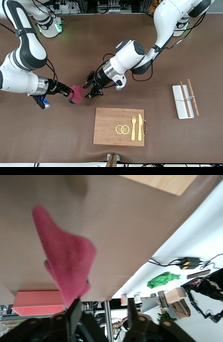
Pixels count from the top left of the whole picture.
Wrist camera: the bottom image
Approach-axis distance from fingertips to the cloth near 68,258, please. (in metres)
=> The cloth near 68,258: 0.094 metres.
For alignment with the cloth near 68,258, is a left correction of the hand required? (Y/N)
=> Y
